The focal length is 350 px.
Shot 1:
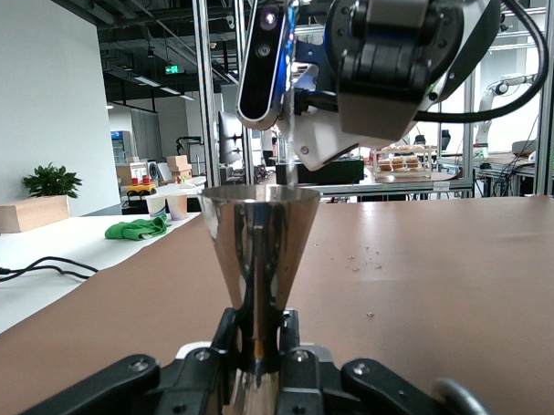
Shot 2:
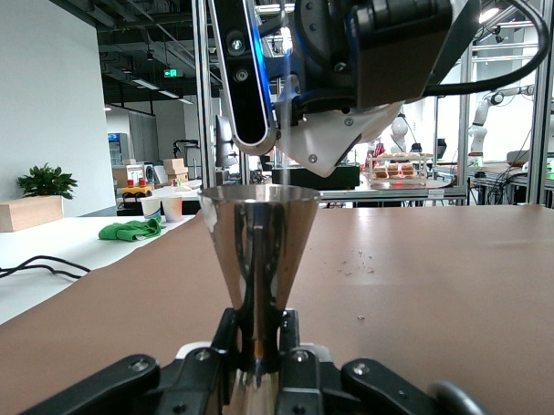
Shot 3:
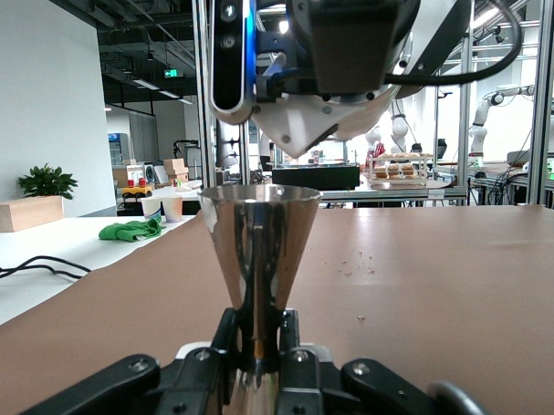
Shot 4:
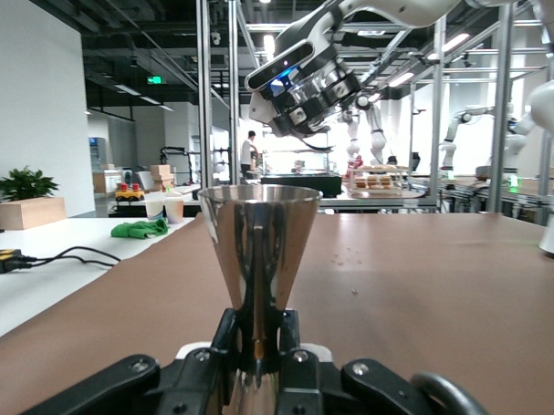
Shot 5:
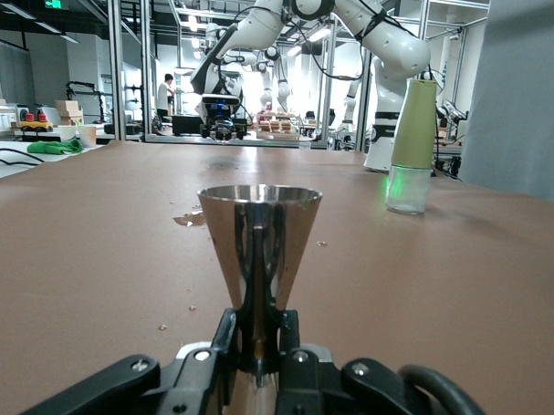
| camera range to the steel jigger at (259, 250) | 12 cm |
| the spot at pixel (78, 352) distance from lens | 23 cm |
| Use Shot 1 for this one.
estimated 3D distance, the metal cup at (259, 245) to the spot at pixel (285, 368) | 4 cm |
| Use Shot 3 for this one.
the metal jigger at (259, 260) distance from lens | 12 cm |
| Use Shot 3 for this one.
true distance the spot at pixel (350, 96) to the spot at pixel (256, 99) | 6 cm |
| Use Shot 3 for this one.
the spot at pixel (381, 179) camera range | 216 cm |
